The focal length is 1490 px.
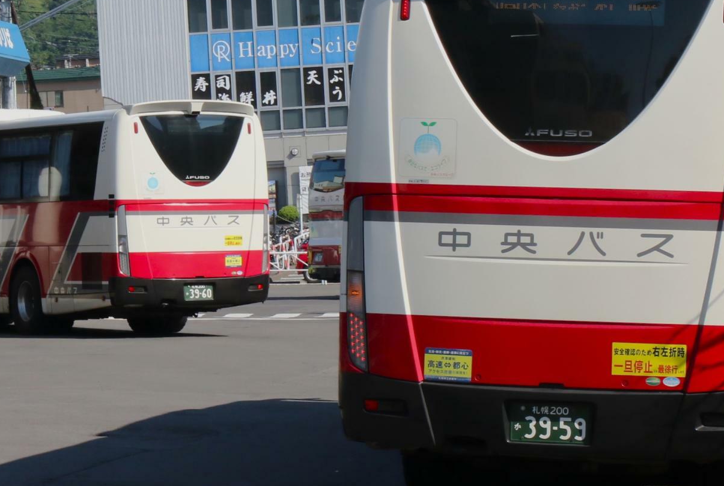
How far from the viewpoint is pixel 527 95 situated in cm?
787

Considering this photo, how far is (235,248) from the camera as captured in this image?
22.7m

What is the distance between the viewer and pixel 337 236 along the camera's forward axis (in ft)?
121

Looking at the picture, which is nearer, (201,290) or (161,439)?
(161,439)

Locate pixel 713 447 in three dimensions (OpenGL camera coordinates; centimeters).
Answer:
(181, -105, -770)

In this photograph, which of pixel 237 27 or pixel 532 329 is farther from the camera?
pixel 237 27

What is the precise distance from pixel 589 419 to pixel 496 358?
574 mm

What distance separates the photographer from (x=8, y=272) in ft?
77.0

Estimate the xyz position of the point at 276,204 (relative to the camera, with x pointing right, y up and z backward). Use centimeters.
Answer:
(-401, 179, -6944)

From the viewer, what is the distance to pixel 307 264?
47.1 m

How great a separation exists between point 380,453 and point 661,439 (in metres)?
3.87

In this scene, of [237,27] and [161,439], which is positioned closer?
[161,439]

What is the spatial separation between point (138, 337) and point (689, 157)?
16.3m

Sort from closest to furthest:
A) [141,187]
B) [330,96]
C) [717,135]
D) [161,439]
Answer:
[717,135] < [161,439] < [141,187] < [330,96]

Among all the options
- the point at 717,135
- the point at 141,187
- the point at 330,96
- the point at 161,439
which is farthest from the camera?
the point at 330,96

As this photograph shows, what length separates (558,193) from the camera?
7761 millimetres

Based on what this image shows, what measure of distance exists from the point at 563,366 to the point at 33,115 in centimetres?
1729

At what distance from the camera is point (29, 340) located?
2216cm

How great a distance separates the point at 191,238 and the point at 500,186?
14.7 meters

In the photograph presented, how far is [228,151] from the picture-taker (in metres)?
22.6

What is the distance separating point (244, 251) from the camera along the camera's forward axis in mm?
22816

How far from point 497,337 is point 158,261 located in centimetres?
1447

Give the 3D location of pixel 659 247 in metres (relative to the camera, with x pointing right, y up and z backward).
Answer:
(1.53, -0.02, -7.69)
